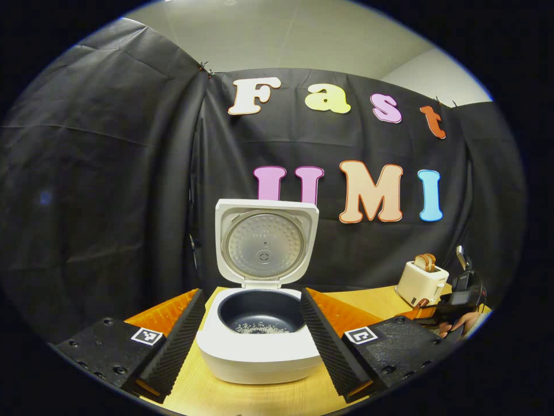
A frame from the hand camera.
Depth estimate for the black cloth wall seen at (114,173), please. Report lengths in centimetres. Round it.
About 37 centimetres.
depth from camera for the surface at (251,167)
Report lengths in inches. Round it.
About 34 inches.
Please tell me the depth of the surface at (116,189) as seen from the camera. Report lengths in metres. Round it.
About 0.39 metres.
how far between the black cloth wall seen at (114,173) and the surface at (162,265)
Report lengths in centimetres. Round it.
About 44 centimetres.
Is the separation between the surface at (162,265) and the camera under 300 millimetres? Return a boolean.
False
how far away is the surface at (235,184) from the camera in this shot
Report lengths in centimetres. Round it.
About 85 centimetres.
